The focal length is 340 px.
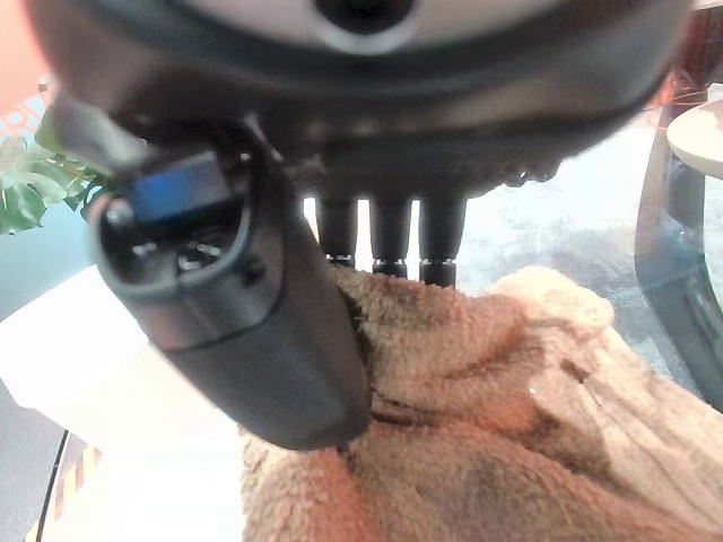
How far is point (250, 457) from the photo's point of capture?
0.091 m

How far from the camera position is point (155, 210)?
0.066 meters

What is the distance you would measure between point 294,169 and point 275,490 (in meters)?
0.075

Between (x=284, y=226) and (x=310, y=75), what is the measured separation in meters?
0.025

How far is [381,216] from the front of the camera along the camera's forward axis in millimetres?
105

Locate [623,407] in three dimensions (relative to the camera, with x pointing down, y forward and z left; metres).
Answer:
(0.041, 0.112, -0.085)

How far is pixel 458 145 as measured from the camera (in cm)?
6.4

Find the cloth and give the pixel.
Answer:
[508,429]

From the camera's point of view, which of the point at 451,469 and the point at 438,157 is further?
the point at 451,469

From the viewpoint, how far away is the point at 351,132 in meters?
0.061

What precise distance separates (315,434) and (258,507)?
25mm

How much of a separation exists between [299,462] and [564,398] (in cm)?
8.0

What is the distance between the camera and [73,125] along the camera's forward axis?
68 mm

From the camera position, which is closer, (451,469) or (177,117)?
(177,117)

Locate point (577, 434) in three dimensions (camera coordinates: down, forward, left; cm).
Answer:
(4.4, 10.1, -6.3)

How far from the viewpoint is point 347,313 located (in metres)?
0.090

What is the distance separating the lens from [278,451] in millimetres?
87

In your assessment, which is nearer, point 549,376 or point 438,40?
point 438,40
